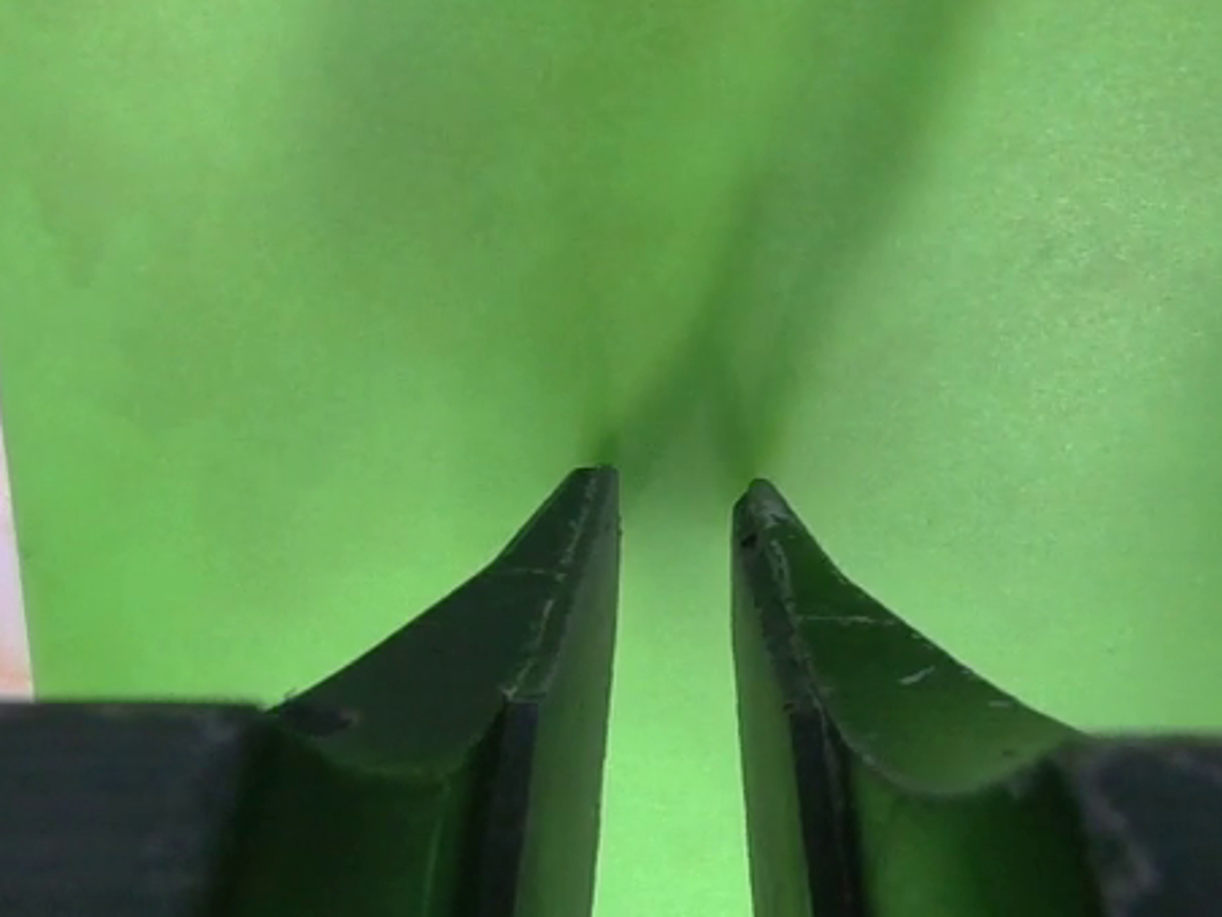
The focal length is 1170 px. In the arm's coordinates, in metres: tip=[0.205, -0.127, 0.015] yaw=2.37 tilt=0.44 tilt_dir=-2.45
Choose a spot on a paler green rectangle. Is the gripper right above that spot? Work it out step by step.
Paler green rectangle: at (1047, 125)
Spot straight below the gripper: (663, 484)
Error right in the picture ≈ 0.044 m
Error up in the picture ≈ 0.048 m
Picture right, in the arm's axes = (cos(yaw), sin(yaw)) = (cos(2.37), sin(2.37)) = (-0.717, 0.697)
Picture up, in the arm's axes = (-sin(yaw), cos(yaw)) = (-0.697, -0.717)
Move = error right * picture right + error up * picture up = 0.044 * (-0.717, 0.697) + 0.048 * (-0.697, -0.717) = (-0.065, -0.004) m
Target = tip + move = (0.205, -0.127) + (-0.065, -0.004) = (0.140, -0.131) m
Distance to move = sqrt((-0.065)^2 + (-0.004)^2) = 0.065 m
Lined up (within 0.02 m)? 0.065 >= 0.02, so no
